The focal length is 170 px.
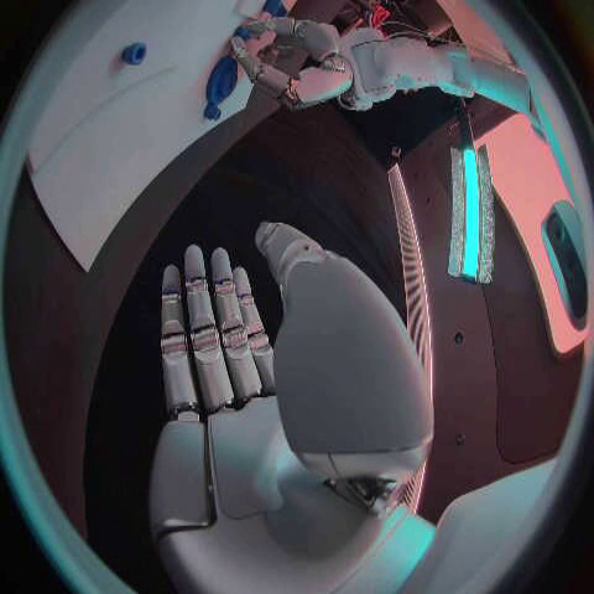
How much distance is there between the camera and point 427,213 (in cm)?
162.1

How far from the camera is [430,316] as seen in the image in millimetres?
1400

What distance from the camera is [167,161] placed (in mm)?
160

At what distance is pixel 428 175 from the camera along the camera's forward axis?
1.623m

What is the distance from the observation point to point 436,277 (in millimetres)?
1416

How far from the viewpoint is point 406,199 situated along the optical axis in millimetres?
1993

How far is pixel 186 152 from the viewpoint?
191 mm

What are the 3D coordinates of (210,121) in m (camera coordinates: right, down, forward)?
(-0.137, -0.235, 0.200)

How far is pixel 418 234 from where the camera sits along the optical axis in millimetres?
1724

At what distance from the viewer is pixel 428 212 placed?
1.605 meters
